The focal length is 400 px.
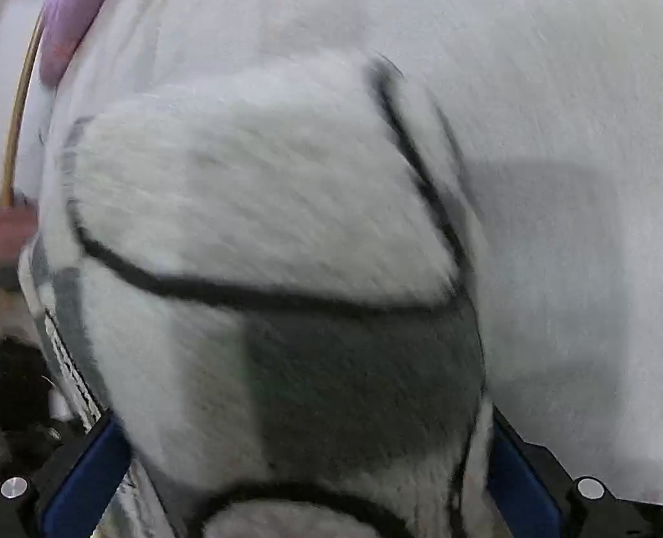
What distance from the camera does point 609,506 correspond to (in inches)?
2.04

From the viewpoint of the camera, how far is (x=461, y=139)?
0.318 ft

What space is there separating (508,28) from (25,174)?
1966 millimetres

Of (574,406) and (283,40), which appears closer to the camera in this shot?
(574,406)

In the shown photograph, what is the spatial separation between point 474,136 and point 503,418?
0.234ft

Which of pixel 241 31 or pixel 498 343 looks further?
pixel 241 31

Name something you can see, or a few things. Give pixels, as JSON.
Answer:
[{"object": "garment", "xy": [267, 295]}]

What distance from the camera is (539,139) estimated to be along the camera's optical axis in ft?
0.275

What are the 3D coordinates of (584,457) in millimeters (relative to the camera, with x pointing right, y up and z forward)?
(64, -45, 75)

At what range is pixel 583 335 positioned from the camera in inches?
3.08

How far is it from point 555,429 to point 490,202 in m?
0.059

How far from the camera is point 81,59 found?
57.2 cm

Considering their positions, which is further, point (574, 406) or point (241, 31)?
point (241, 31)

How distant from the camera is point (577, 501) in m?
0.057

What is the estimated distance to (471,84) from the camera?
94 millimetres

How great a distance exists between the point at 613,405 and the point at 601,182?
5.2 cm

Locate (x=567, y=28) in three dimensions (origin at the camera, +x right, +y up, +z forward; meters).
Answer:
(0.063, 0.064, 0.075)

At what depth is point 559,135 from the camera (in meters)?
0.081
